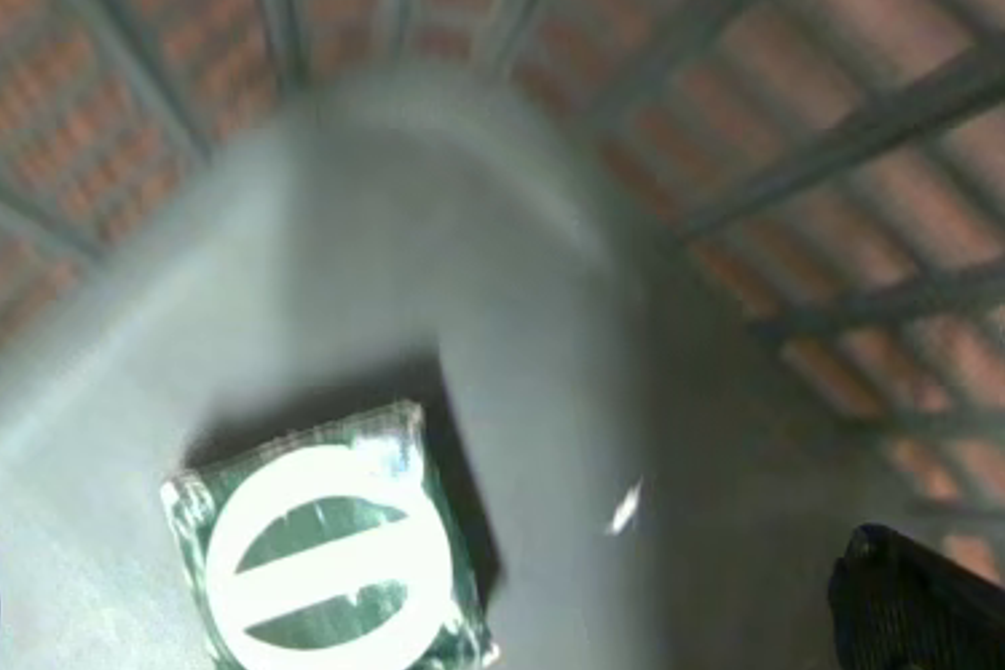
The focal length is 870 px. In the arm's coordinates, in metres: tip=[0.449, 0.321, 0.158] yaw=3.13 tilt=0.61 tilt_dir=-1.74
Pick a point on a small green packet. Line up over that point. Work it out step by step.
Small green packet: at (320, 540)
Going straight down, the gripper lands at: (347, 478)
Offset right in the picture ≈ -0.007 m
Offset up in the picture ≈ -0.015 m
Picture right, in the arm's axes = (cos(yaw), sin(yaw)) = (cos(3.13), sin(3.13)) = (-1.000, 0.012)
Picture up, in the arm's axes = (-sin(yaw), cos(yaw)) = (-0.012, -1.000)
Move = offset right × picture right + offset up × picture up = -0.007 × (-1.000, 0.012) + (-0.015) × (-0.012, -1.000) = (0.007, 0.015) m
New position = tip + move = (0.449, 0.321) + (0.007, 0.015) = (0.456, 0.336) m
Distance to move = √(0.007² + 0.015²) = 0.017 m
Lined up already (within 0.02 m)? 0.017 < 0.02, so yes
